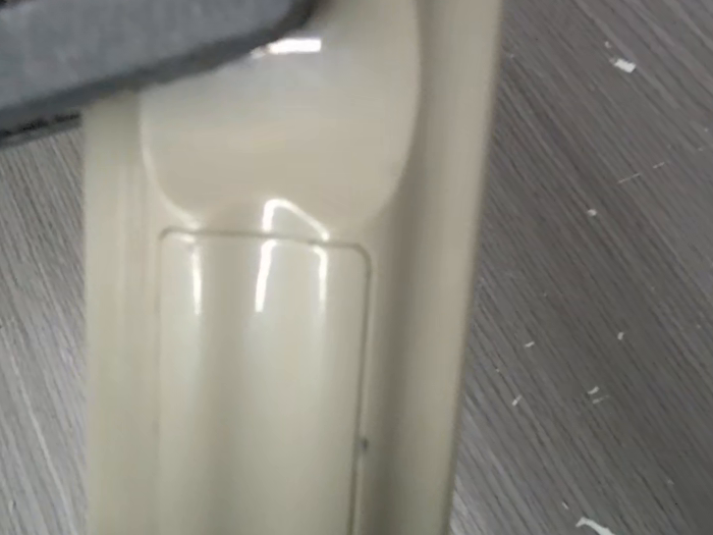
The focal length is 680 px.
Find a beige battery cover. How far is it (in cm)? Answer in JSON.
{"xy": [280, 176], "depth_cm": 7.1}
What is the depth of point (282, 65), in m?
0.070
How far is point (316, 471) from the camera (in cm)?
7.5
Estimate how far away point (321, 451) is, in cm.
7.4
